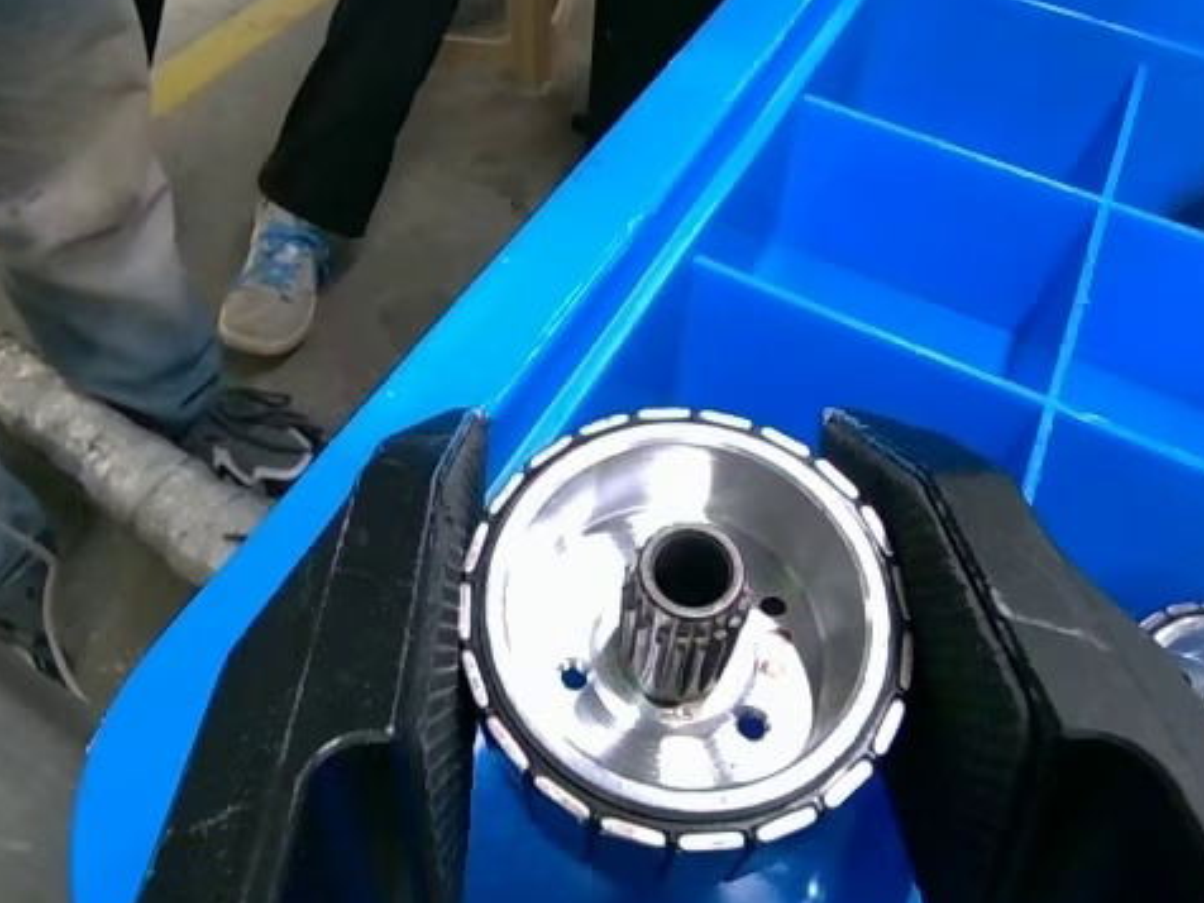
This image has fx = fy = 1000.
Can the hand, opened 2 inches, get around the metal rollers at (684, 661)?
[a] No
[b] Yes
[b] Yes
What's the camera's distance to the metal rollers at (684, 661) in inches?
3 inches
